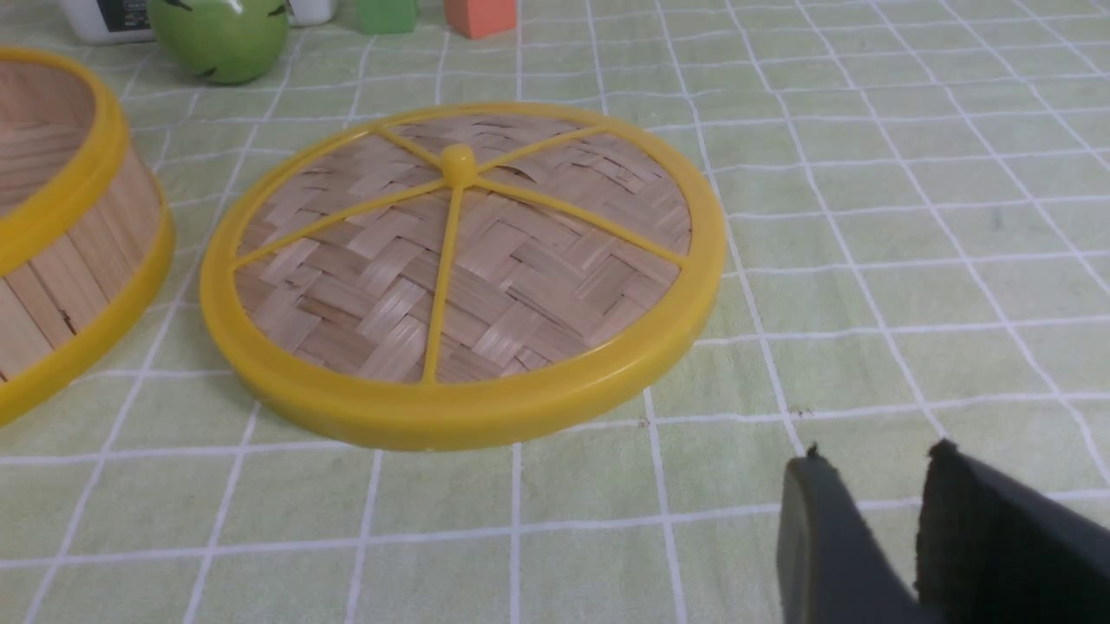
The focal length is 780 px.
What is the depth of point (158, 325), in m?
0.330
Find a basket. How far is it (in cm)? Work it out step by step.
Location: (460, 271)
Opposite edges: (201, 301), (724, 252)
Span in pixels = sqrt((724 - 201)^2 + (301 - 252)^2) = 525 px
True span: about 21.2 cm
Depth = focal length * true span / span in pixels = 780 * 21.2 / 525 = 31.5 cm
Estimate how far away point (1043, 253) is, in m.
0.342
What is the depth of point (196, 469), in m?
0.276
